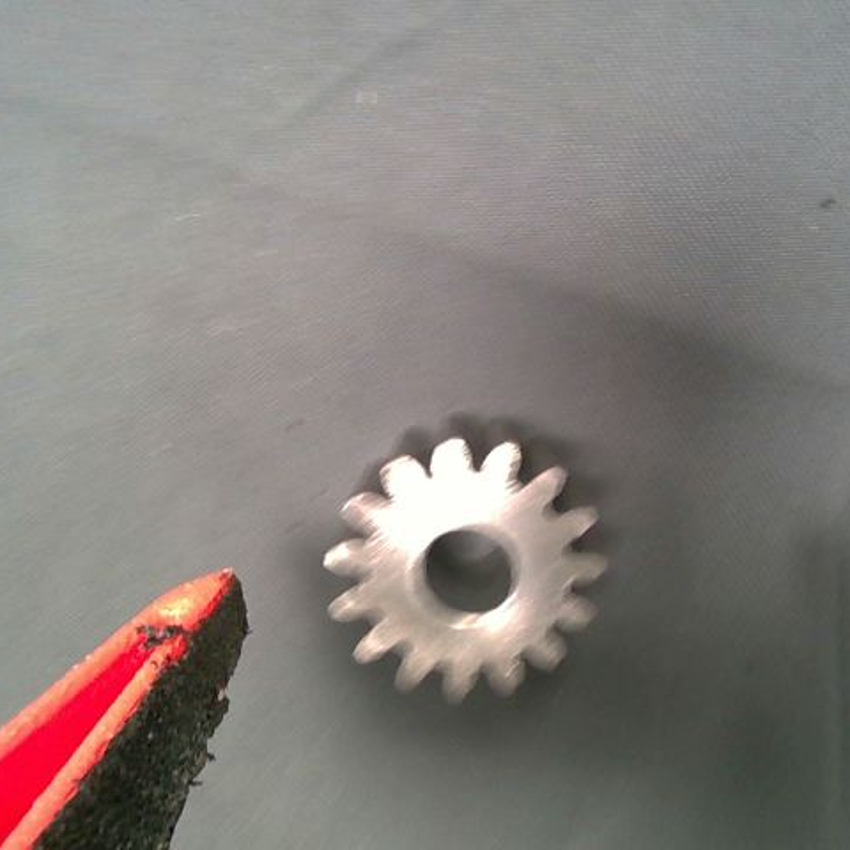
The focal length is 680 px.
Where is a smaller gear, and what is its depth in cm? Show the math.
Pixel: (457, 496)
Opposite edges: (357, 580), (598, 554)
Apparent size = sqrt((598 - 357)^2 + (580 - 554)^2) = 242 px
True size ≈ 3.9 cm
Depth = focal length * true size / apparent size = 680 * 3.9 / 242 = 11.0 cm
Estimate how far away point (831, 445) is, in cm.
12.9
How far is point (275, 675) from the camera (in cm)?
13.2
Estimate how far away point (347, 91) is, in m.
0.116
